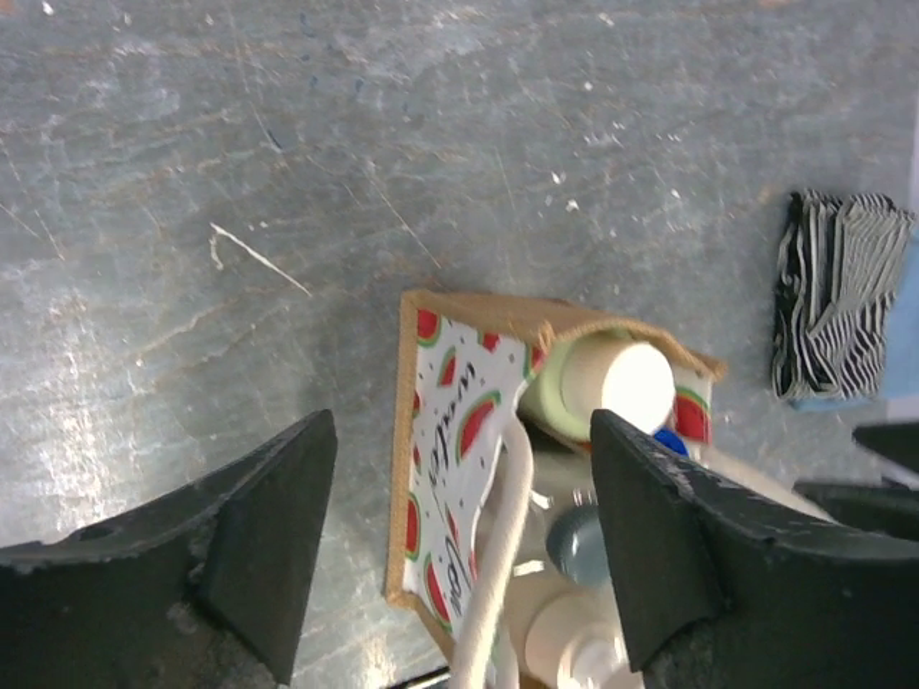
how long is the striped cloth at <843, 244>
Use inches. 8 inches
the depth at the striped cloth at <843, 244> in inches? 21 inches
